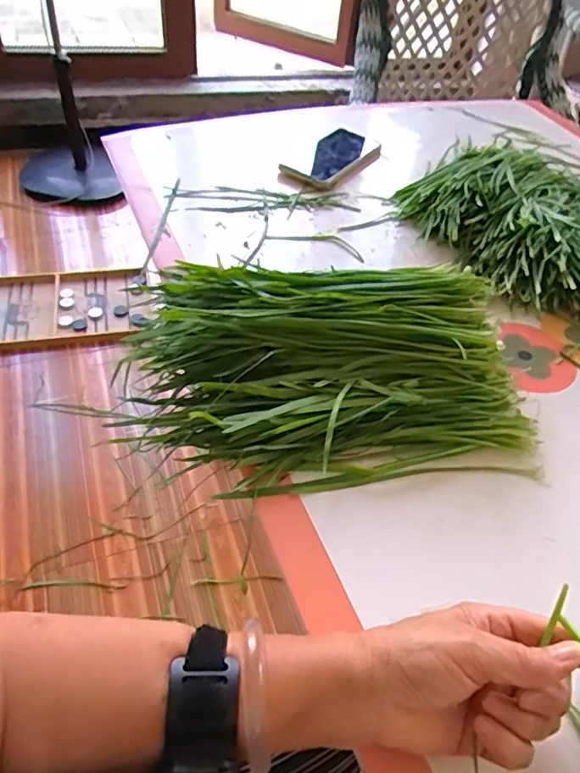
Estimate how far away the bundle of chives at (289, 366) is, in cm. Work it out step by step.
Opposite edges: (43, 407), (525, 413)
Physical size: about 41.0 cm
Size in the image = sqrt((525 - 43)^2 + (413 - 407)^2) = 482 px
Focal length: about 540 px
Depth = focal length * physical size / size in the image = 540 * 41.0 / 482 = 45.9 cm
